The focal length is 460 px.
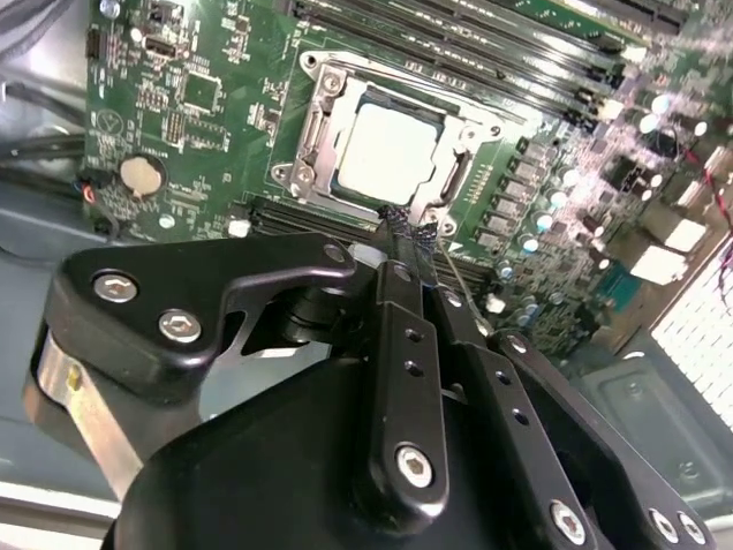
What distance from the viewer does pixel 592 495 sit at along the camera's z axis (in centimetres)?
8.8

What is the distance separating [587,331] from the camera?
0.875ft

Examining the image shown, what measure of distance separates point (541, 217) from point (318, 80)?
0.431 feet

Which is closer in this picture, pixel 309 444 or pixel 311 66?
pixel 309 444

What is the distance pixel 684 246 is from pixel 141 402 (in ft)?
0.821

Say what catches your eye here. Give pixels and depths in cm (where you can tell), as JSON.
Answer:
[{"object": "cpu cover", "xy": [318, 125], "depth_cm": 21.5}, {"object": "thin metal rod", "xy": [467, 294]}, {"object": "circuit board", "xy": [217, 125], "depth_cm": 22.1}]

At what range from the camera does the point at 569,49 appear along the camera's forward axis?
0.202 metres

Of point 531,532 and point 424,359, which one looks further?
point 424,359

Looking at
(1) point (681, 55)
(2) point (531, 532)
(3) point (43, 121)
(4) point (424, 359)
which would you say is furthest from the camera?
(3) point (43, 121)

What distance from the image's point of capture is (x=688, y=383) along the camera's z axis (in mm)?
214

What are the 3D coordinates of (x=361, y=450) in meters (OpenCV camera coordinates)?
(-0.001, 0.025, 0.066)

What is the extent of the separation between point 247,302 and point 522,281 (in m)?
0.212

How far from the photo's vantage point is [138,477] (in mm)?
56

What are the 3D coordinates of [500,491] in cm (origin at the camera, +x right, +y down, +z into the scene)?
(2.1, 3.4, 7.1)

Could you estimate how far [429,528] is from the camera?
0.205 feet

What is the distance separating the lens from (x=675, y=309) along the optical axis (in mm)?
232

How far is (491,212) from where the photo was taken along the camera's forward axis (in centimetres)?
24.5

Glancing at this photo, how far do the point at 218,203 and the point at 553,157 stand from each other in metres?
0.175
